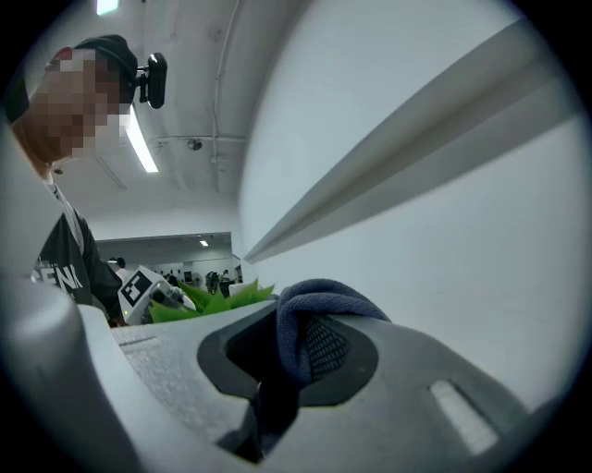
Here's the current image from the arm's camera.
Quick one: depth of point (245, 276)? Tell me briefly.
It's 10.0 feet away.
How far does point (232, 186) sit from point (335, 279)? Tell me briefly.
Just about 10.3 feet.
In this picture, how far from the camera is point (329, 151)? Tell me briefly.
Depth: 1.4 feet.
